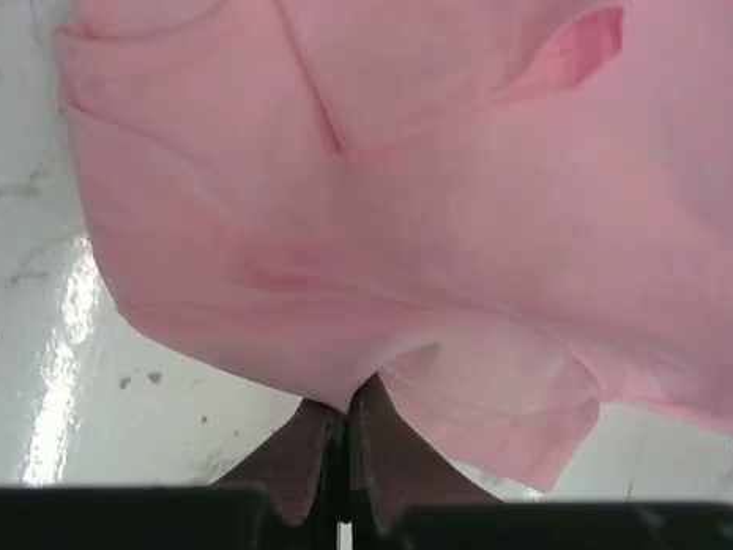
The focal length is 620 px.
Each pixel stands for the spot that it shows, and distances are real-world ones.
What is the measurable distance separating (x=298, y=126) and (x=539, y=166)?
0.375ft

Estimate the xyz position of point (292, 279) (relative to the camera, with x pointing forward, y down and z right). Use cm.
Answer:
(26.3, 0.2, -3.2)

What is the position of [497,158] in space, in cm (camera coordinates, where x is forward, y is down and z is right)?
(28.8, -5.3, 6.0)

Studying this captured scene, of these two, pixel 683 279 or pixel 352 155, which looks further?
pixel 683 279

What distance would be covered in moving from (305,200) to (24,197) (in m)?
0.11

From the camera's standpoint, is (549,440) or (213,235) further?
(549,440)

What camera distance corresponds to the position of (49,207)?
241 millimetres

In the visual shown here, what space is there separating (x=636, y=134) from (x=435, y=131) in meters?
0.10

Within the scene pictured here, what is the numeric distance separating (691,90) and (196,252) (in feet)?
0.83

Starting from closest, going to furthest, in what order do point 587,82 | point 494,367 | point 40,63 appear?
point 40,63
point 494,367
point 587,82

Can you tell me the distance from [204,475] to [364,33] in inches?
7.96

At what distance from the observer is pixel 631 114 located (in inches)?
11.99

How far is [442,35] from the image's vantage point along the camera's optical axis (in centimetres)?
27.9

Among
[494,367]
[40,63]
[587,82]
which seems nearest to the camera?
[40,63]

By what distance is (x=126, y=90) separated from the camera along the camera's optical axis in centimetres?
24.6

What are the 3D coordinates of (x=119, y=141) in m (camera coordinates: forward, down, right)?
(0.243, -0.053, -0.097)

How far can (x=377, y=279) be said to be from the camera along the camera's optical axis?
275 mm

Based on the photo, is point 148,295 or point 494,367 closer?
point 148,295

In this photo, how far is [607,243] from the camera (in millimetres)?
305

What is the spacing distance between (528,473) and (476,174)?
0.14m

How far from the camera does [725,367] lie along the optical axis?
32.4cm

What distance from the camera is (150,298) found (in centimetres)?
24.5

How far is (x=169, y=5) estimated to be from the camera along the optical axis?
0.819ft
